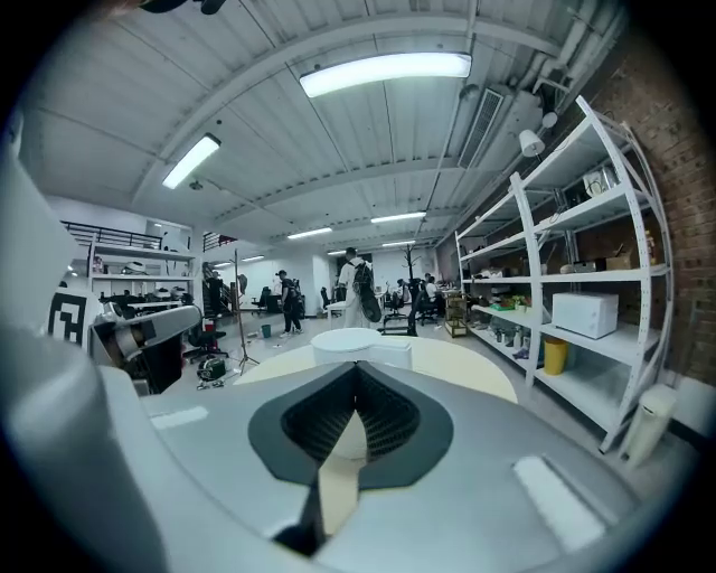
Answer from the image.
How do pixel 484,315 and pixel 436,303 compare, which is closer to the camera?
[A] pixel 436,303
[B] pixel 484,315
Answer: B
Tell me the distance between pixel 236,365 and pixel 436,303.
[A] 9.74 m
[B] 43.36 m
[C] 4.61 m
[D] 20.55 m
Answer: C
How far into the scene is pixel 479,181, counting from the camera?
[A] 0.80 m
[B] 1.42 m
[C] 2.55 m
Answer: C
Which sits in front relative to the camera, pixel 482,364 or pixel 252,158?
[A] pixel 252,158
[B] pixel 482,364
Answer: B
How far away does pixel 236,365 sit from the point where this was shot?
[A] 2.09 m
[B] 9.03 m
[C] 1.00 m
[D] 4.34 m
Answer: A
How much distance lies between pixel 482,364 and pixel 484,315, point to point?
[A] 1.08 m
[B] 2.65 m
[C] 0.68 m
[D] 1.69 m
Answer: B
